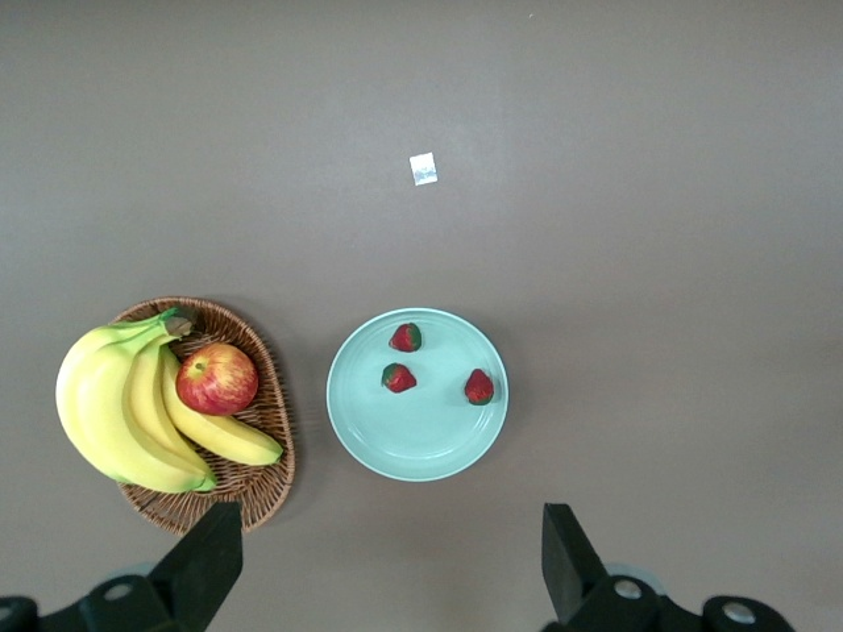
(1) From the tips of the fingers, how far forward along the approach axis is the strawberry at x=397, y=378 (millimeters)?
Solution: 383 mm
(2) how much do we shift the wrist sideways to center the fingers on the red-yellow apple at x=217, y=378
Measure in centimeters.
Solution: left by 19.3 cm
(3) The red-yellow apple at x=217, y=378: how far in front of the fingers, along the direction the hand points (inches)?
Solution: 13.1 in
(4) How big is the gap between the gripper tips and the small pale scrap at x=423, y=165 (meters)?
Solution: 0.436 m
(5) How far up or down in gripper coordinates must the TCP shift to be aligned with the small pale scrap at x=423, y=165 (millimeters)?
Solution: up by 193 mm
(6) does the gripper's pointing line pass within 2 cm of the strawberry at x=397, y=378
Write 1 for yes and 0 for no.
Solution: 0
